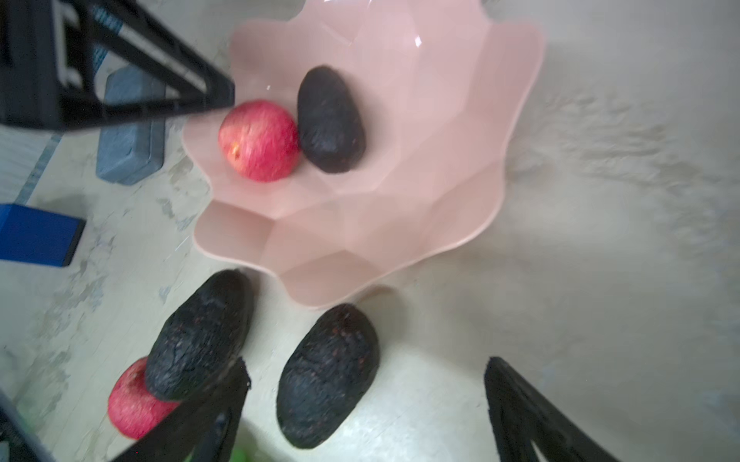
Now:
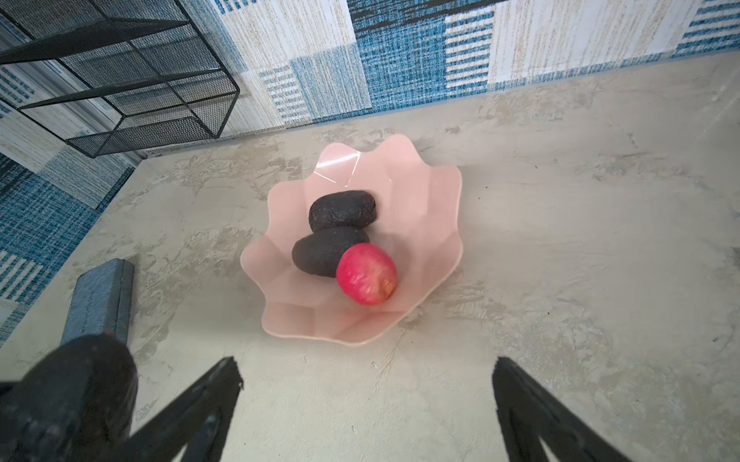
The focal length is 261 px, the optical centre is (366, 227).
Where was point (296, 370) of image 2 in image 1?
[349, 209]
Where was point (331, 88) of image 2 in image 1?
out of view
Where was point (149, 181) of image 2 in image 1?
out of view
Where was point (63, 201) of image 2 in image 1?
out of view
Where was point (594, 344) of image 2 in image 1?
out of view
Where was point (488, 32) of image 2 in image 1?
out of view
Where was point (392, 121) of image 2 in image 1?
out of view
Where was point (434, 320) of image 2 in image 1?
[559, 174]
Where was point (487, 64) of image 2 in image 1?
out of view
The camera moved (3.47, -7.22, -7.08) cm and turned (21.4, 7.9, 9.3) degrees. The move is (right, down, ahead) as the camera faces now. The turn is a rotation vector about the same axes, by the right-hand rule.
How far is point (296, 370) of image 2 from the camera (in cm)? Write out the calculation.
Match in image 1: (349, 209)
Lens distortion: small, but non-square pixels can throw off triangulation
Depth ≈ 27.9 cm
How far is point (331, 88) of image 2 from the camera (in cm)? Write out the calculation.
Match in image 1: out of view, so can't triangulate
Depth ≈ 49.7 cm
